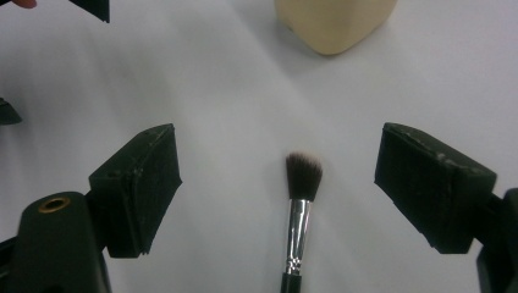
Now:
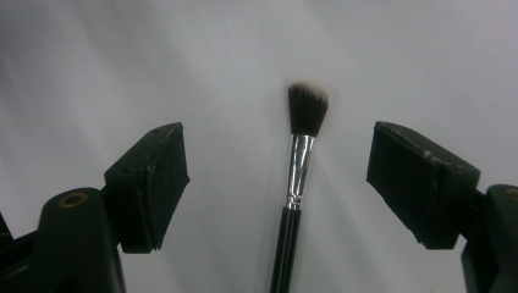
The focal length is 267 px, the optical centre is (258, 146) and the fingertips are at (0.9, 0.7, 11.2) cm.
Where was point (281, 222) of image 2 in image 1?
[281, 289]
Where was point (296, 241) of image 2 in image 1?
out of view
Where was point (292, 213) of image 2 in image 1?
[292, 279]
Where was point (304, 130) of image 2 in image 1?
[302, 194]
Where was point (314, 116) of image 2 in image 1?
[310, 181]
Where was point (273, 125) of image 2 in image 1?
[271, 191]
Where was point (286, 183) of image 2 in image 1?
[285, 248]
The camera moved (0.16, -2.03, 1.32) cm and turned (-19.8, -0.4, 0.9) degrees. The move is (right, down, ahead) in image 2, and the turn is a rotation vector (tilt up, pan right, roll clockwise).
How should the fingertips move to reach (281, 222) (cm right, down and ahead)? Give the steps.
Match in image 1: (281, 289)
Lens distortion: small
Corrected for the turn = (281, 289) rotated by (19.8, 0.4, -0.9) degrees = (282, 185)
Parallax in y = 185 - 222 = -37 px
Pixels from centre = 185 - 146 = 39 px
Depth = (focal length × move down - pixels from centre × move ahead) / parallax = (267 × (-2.03) - 39 × 1.32) / (-37) = (-542.01 - 51.48) / (-37) = -593.49 / (-37) = 16.0 cm
Right of the camera = (x - centre x) × depth / focal length = (281 - 258) × 16.0 / 267 = 1.4 cm
Down from the camera = (y - centre y) × depth / focal length = (222 - 146) × 16.0 / 267 = 4.6 cm
Offset = (right, down, depth) - fingertips = (1.4, 4.6, 16.0) - (0.9, 0.7, 11.2) = (0.5, 3.9, 4.8) cm
Between the fingers? no
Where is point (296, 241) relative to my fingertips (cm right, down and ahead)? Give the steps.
Match in image 1: out of view, so can't triangulate
Depth ≈ 16.3 cm
Right of the camera = (x - centre x) × depth / focal length = (296 - 258) × 16.3 / 267 = 2.3 cm
Down from the camera = (y - centre y) × depth / focal length = (241 - 146) × 16.3 / 267 = 5.8 cm
Offset = (right, down, depth) - fingertips = (2.3, 5.8, 16.3) - (0.9, 0.7, 11.2) = (1.4, 5.1, 5.1) cm
Between the fingers? no
